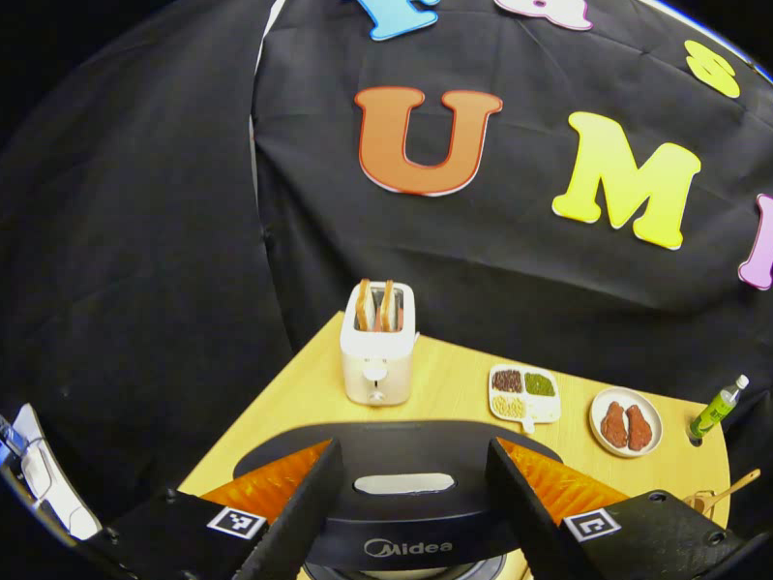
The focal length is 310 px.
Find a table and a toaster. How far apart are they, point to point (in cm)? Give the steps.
Table: at (457, 383), depth ≈ 62.4 cm
Toaster: at (379, 353), depth ≈ 45.3 cm
Gap in the image plane ≈ 16.1 cm
Depth gap = 62.4 − 45.3 = 17.1 cm
Straight-line distance = √(gap in the image plane² + depth gap²) = √(16.1² + 17.1²) = 23.5 cm
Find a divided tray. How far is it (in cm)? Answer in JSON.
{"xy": [525, 394], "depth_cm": 60.1}
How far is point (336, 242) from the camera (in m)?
0.75
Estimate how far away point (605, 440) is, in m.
0.49
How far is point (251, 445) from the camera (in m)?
0.43
